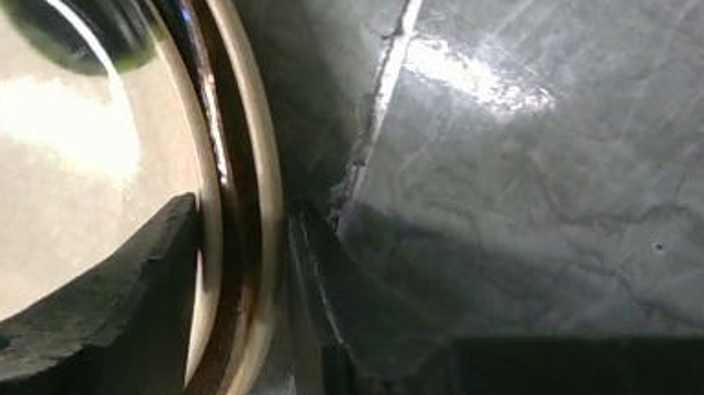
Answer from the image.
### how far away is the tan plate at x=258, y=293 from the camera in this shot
roughly 14.2 cm

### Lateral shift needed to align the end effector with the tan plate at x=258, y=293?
right: 0.4 cm

